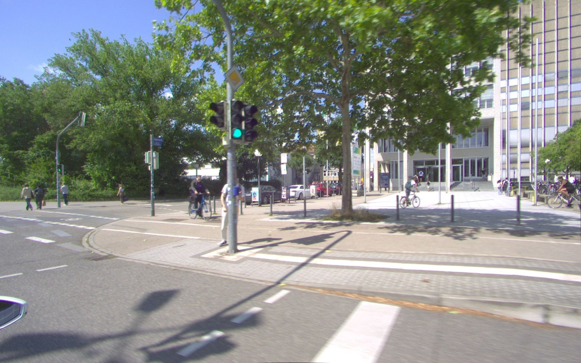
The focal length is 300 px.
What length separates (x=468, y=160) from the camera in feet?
157

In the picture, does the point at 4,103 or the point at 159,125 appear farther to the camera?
the point at 4,103

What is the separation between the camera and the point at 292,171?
70817mm

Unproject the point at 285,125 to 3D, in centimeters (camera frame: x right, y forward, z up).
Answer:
(-27, 1456, 289)

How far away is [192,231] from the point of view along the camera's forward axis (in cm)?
953

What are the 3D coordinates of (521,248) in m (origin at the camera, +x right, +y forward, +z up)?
(4.21, 5.41, -1.08)

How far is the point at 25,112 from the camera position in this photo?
32.2 metres

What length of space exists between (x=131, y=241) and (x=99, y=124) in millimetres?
22737

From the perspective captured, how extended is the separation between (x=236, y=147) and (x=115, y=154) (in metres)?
31.4

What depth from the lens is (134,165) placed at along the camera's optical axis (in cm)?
3040

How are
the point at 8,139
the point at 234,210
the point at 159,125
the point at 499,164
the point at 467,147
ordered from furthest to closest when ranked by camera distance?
1. the point at 467,147
2. the point at 499,164
3. the point at 8,139
4. the point at 159,125
5. the point at 234,210

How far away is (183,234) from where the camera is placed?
912 cm

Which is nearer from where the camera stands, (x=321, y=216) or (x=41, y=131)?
(x=321, y=216)

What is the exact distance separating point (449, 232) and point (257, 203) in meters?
17.7

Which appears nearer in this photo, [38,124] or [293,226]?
[293,226]

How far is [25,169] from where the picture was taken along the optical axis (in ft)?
97.4

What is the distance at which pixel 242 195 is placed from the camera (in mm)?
7358

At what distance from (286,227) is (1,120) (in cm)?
3890

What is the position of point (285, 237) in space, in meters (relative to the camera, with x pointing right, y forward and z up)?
(-0.14, 7.92, -1.28)

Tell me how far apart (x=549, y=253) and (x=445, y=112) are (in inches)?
171

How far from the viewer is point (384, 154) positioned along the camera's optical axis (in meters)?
49.1

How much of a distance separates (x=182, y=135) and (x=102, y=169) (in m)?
8.59

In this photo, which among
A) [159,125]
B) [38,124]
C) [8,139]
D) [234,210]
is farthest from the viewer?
[38,124]
